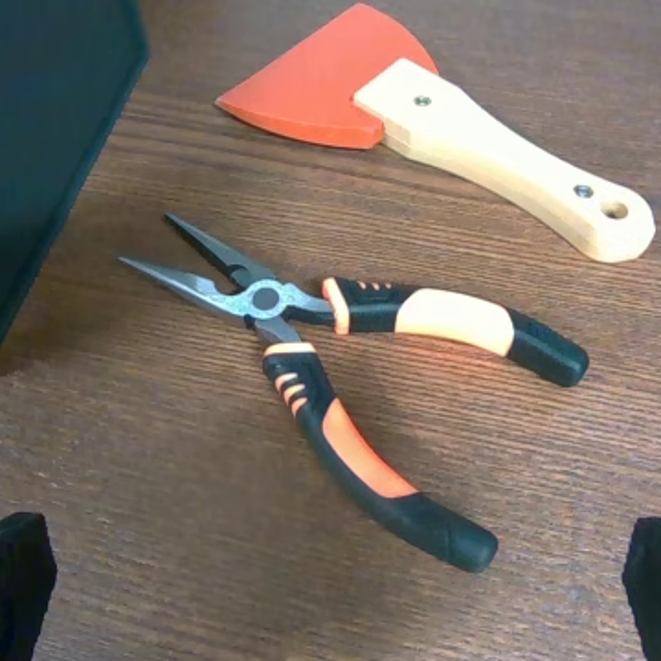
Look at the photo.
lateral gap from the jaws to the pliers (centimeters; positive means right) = 0.8
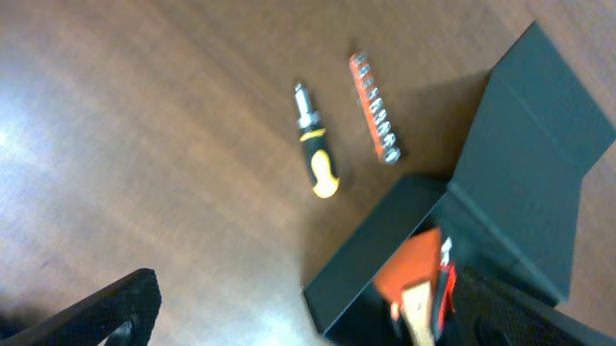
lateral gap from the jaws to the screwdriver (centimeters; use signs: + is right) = 1.2
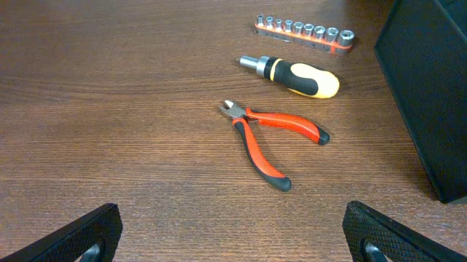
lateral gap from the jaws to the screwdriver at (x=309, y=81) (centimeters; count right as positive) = 7.2
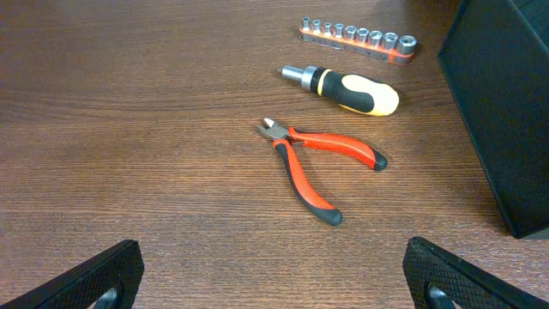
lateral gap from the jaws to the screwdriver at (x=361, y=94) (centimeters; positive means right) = 7.1
